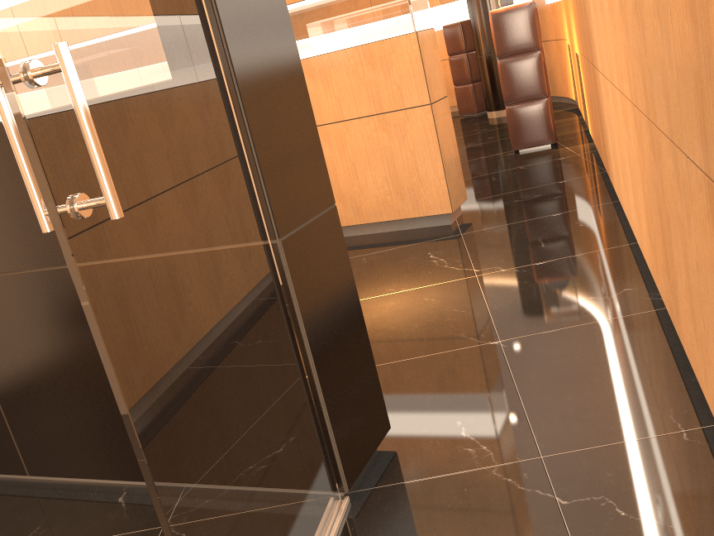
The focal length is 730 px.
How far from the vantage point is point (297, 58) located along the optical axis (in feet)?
7.76

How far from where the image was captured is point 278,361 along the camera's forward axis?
6.95 feet

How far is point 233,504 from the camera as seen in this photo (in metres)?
1.74

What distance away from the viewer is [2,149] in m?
2.50

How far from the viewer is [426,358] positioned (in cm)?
341

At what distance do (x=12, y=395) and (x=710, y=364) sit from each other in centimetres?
255

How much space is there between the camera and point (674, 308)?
278 centimetres

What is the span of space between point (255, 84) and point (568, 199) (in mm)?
3892

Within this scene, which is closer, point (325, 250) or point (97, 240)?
point (97, 240)

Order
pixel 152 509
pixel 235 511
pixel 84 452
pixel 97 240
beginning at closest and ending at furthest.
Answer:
pixel 97 240 → pixel 235 511 → pixel 152 509 → pixel 84 452

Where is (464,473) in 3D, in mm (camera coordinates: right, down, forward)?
(360, 691, 2462)

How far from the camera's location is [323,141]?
5.77 m

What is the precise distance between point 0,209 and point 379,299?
2.28 metres

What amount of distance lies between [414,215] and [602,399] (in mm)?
3147

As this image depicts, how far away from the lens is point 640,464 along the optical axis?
89.7 inches

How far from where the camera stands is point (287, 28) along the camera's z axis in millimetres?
2324

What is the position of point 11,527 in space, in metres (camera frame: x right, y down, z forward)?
(-1.32, 0.99, 2.84)

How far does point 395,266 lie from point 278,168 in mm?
2776

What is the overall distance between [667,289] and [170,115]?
6.94ft

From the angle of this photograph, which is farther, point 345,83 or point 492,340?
point 345,83

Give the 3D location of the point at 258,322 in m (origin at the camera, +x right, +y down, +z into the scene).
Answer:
(-0.27, 0.15, 2.03)

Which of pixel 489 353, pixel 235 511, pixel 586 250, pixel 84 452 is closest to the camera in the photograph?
pixel 235 511
